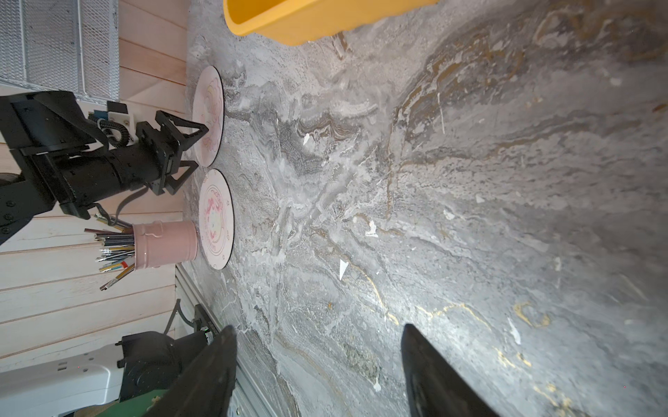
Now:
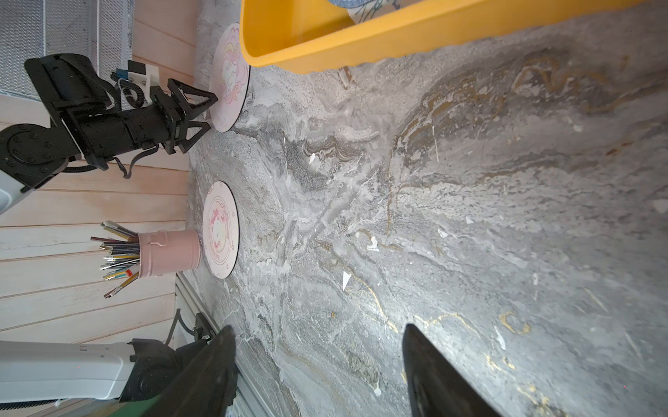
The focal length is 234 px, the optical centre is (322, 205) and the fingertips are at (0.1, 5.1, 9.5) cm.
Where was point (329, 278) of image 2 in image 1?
[325, 267]
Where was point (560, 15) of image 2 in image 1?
out of view
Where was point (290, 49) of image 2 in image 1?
[275, 8]
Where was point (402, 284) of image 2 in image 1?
[403, 272]
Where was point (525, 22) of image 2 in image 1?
out of view
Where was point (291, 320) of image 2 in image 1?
[287, 311]
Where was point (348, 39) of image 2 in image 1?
out of view
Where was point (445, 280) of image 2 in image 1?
[452, 268]
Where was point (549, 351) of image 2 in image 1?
[573, 346]
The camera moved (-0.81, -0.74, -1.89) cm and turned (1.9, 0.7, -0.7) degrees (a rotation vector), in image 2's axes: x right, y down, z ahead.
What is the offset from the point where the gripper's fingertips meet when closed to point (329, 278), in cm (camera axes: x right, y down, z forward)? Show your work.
In image 1: (325, 267)
Lens distortion: small
Corrected for the turn = (325, 267) rotated by (-1.9, -0.7, 0.7) degrees = (321, 275)
Shift in x = 321 - 329 = -8 px, too small to triangulate
Estimated depth: about 25.9 cm
Right of the camera: about 0.7 cm
Down from the camera: about 7.5 cm
From the fingertips = (right, down, depth) - fingertips = (0.7, 7.5, 25.9) - (0.1, 5.1, 9.5) = (0.6, 2.4, 16.4) cm
Between the fingers? no
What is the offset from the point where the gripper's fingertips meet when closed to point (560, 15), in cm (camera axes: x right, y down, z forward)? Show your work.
In image 1: out of view, so can't triangulate
Estimated depth: about 12.5 cm
Right of the camera: about 12.8 cm
Down from the camera: about -9.5 cm
From the fingertips = (right, down, depth) - fingertips = (12.8, -9.5, 12.5) - (0.1, 5.1, 9.5) = (12.7, -14.6, 3.0) cm
Between the fingers? no
